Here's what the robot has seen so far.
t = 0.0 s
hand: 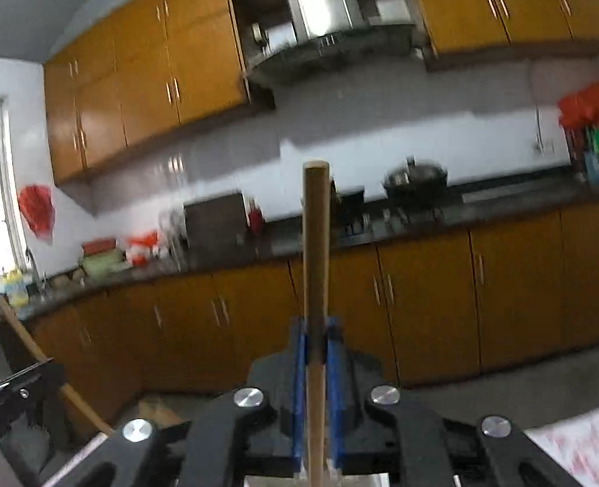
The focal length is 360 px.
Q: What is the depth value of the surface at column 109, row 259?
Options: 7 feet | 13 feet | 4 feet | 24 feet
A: 7 feet
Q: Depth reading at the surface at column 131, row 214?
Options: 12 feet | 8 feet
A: 8 feet
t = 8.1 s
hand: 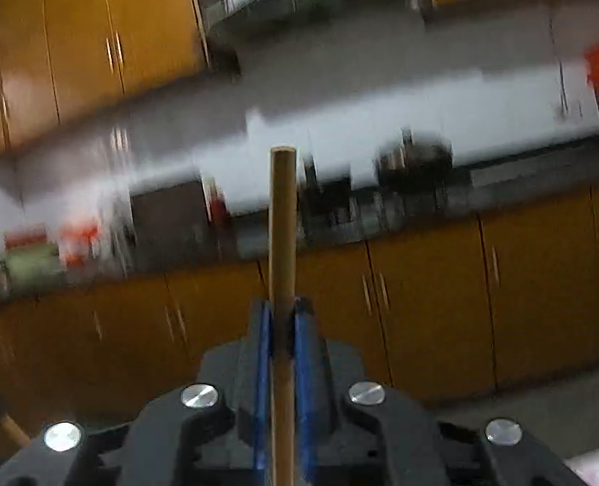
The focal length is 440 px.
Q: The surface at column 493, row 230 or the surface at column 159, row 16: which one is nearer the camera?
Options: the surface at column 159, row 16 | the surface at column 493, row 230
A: the surface at column 493, row 230
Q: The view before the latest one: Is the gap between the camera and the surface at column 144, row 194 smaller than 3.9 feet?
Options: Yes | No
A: No
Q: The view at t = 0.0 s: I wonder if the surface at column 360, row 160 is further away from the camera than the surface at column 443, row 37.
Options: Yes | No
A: Yes
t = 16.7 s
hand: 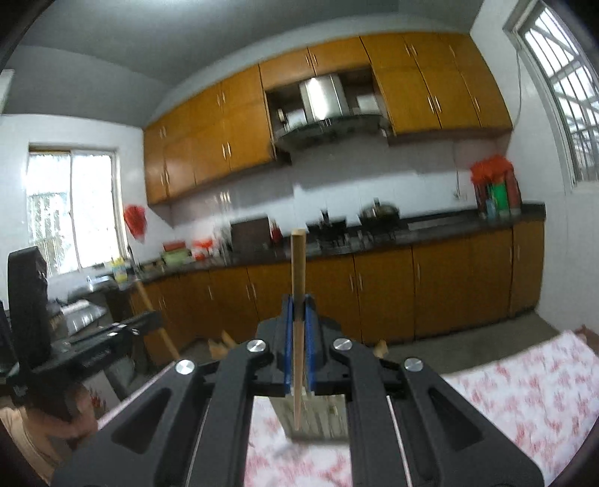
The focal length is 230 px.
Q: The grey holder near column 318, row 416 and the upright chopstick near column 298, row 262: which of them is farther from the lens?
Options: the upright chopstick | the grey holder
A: the grey holder
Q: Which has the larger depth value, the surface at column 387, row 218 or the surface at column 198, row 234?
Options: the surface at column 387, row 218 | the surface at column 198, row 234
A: the surface at column 198, row 234
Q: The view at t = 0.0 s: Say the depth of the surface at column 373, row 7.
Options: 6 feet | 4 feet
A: 6 feet
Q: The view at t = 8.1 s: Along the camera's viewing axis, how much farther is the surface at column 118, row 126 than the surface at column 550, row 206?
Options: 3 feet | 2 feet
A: 3 feet
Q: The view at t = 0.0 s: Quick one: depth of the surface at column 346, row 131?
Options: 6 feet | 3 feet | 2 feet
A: 6 feet
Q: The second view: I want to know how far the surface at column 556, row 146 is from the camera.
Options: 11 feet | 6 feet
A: 6 feet
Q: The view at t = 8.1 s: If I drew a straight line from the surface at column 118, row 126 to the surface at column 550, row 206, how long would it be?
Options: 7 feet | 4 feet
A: 7 feet
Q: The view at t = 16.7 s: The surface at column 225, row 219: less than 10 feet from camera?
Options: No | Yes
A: Yes
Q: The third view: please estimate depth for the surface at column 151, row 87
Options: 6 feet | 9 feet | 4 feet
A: 6 feet
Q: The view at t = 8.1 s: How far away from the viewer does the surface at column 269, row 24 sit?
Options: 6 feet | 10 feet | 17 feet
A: 6 feet
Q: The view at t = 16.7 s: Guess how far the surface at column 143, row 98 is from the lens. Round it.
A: 6 feet
